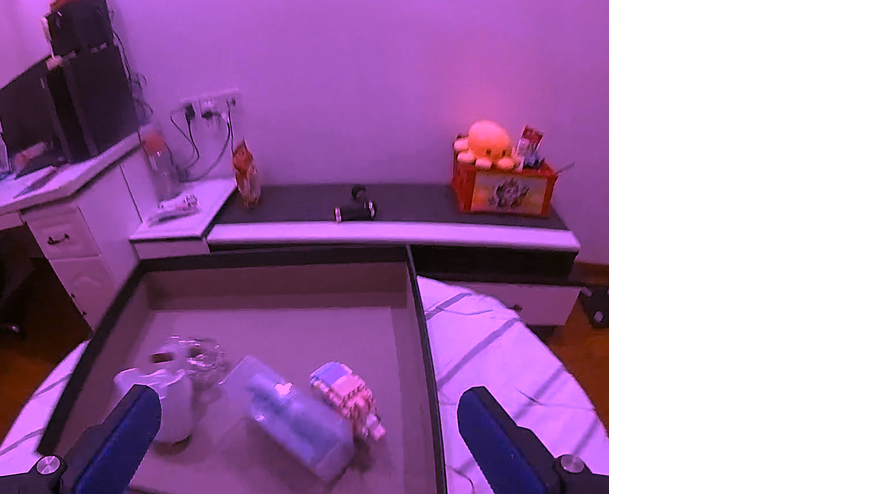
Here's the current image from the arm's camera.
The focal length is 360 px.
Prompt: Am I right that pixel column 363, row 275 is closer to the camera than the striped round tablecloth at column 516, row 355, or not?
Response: No

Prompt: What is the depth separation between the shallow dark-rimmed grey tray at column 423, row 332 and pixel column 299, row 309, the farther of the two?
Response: 101 millimetres

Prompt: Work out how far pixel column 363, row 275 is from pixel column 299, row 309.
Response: 68 millimetres

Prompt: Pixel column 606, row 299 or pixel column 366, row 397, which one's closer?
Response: Pixel column 366, row 397

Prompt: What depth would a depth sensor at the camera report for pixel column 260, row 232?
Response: 1062 millimetres

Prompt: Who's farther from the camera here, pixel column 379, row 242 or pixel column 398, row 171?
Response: Pixel column 398, row 171

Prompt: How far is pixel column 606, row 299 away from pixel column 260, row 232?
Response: 1450 millimetres

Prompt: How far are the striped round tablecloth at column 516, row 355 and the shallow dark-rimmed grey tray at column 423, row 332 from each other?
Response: 104 millimetres

